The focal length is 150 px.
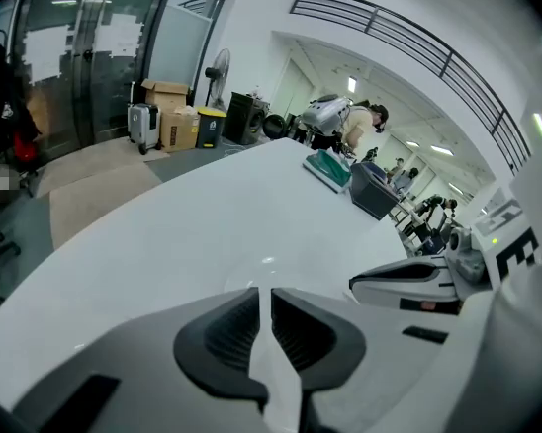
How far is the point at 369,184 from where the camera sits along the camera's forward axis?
40.7cm

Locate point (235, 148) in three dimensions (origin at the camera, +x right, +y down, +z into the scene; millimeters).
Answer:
(-603, -1183, 2421)

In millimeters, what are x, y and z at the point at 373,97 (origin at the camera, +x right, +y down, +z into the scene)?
(3252, -3738, 3440)

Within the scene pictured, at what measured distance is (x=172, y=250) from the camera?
15.0 cm

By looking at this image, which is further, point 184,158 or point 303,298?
point 184,158

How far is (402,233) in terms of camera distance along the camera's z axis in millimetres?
2716

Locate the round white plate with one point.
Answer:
(264, 273)

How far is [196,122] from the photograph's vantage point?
1.634m

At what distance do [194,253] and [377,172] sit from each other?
1.870 metres

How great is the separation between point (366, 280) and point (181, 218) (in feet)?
0.802

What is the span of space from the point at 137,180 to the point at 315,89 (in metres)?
7.888

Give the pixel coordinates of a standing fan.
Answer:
(219, 66)

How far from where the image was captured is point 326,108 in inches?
41.51

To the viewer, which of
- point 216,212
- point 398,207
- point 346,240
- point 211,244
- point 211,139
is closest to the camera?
point 211,244

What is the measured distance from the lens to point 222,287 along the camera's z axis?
0.483 feet

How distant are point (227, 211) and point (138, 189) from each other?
1.388m

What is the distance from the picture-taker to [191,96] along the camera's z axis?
202.9cm

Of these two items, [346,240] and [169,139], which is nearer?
[346,240]

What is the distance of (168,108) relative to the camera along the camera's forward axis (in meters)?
1.385
